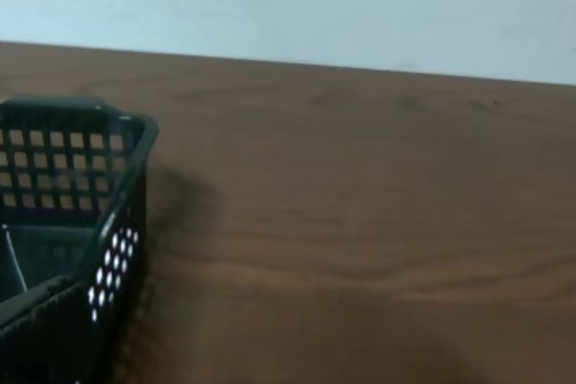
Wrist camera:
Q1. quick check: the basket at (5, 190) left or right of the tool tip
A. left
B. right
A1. A

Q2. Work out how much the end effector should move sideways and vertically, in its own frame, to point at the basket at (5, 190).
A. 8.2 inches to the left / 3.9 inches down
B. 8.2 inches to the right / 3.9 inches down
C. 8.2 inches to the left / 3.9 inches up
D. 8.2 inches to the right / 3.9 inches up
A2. A

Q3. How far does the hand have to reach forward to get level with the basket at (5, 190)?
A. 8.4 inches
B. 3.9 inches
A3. A

